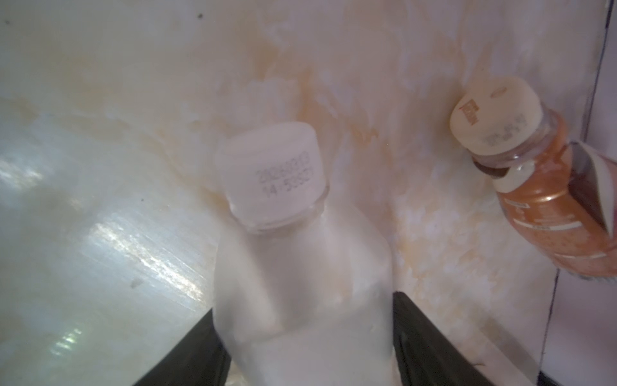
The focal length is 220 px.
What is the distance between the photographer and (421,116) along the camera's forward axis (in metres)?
0.12

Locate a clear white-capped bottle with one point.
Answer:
[293,254]

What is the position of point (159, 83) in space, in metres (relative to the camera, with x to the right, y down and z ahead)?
(-0.054, -0.033, 0.076)

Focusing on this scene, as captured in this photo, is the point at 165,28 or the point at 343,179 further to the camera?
the point at 343,179

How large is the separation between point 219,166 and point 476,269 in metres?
0.23

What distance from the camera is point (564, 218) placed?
0.11m

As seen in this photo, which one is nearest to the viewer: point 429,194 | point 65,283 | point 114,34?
point 114,34

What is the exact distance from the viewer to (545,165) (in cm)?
10.5

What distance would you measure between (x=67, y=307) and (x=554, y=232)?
0.808 ft

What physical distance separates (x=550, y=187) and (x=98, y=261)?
0.705 ft

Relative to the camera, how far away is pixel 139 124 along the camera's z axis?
79 mm

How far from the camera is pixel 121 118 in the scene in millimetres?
76

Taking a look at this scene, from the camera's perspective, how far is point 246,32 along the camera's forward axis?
0.08 meters

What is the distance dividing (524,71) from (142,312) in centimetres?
24.4

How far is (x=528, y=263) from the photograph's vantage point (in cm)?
22.8

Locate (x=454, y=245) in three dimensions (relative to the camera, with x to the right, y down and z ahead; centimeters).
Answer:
(11.3, 4.6, 17.1)

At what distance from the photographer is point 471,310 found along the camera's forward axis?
0.741ft

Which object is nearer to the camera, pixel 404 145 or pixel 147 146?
pixel 147 146
